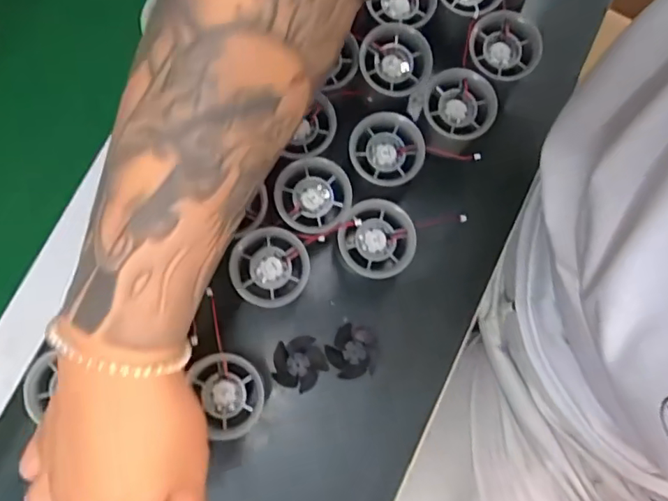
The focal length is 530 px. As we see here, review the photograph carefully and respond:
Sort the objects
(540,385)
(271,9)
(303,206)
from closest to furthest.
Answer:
(271,9) < (303,206) < (540,385)

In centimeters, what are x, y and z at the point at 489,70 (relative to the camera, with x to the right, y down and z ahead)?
(12.2, -14.1, 41.4)

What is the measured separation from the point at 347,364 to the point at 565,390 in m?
0.197

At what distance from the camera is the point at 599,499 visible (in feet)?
1.627

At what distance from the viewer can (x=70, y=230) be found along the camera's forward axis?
0.434 metres

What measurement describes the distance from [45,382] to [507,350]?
1.309 ft

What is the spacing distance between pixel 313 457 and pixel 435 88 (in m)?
0.363

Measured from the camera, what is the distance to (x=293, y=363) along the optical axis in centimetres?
40.6

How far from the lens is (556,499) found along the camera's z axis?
507mm

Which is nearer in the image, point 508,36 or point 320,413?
point 508,36

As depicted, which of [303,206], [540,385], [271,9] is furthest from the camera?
[540,385]

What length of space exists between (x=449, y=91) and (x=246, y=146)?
231 mm

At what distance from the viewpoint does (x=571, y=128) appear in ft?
1.090

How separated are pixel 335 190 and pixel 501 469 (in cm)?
32.2

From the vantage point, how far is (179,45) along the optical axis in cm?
21.5

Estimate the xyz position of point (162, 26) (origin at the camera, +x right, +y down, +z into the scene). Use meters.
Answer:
(-0.072, -0.093, 0.219)

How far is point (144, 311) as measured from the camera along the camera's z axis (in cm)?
22.6

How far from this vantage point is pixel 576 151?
0.331 metres

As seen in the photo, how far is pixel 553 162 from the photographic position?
13.93 inches

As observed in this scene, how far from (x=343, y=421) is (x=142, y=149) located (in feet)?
1.251

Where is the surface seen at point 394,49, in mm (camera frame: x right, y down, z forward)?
(48, -159, 414)

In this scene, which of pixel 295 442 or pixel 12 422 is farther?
pixel 295 442
